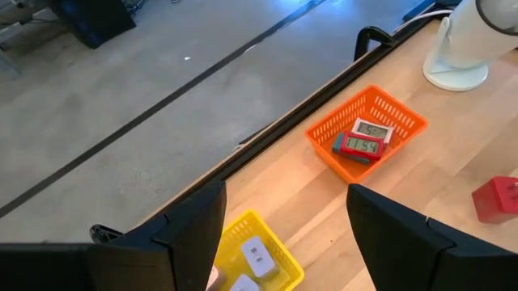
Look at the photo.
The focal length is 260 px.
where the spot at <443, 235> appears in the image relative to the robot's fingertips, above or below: below
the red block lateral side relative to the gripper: right
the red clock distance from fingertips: 34 cm
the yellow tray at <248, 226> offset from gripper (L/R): 3 cm to the left
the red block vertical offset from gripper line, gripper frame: 12 cm down
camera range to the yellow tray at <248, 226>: 38 cm
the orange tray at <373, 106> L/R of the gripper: right
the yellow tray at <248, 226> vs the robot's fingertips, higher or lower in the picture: lower
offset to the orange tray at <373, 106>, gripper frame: 19 cm to the right, 3 cm down, 36 cm forward
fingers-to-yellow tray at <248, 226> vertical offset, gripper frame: 18 cm down
